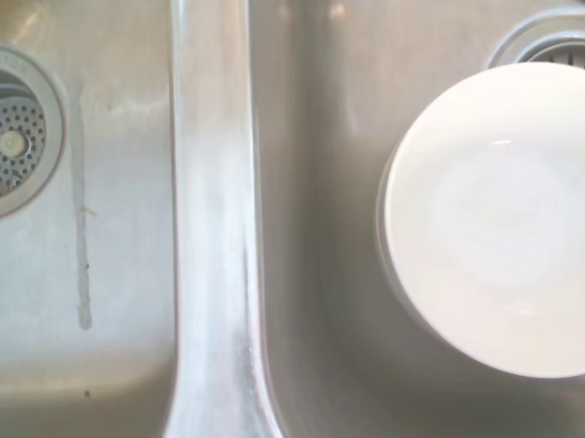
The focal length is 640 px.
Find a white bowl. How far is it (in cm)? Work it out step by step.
Position in the image: (527, 224)
Edges: (527, 63), (527, 375)
Span in pixels = 375 - 63 = 312 px
True span ≈ 14.8 cm
Depth = focal length × true span / span in pixels = 640 × 14.8 / 312 = 30.4 cm
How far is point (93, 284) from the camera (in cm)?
42.8
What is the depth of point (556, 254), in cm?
32.8
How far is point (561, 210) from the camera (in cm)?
32.9
